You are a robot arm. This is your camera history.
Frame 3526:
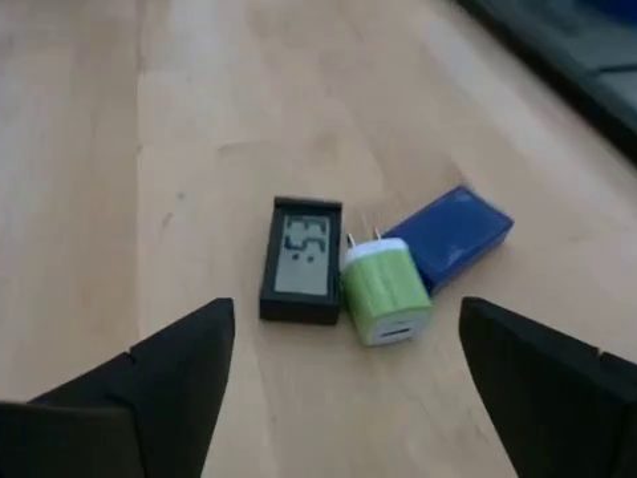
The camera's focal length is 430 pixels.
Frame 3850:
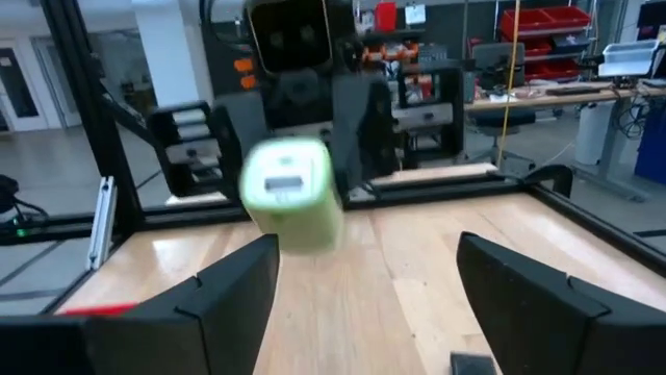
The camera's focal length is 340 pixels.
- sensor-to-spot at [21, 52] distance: 4467 millimetres
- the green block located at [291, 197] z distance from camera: 102 millimetres
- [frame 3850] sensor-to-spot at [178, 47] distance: 4496 millimetres
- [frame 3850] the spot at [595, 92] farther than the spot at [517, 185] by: 1533 millimetres
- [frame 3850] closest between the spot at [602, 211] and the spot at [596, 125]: the spot at [602, 211]
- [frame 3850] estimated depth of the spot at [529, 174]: 621 millimetres
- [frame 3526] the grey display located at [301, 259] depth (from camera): 193 millimetres
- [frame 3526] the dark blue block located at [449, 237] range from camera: 204 millimetres
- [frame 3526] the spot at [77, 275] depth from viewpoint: 193 millimetres
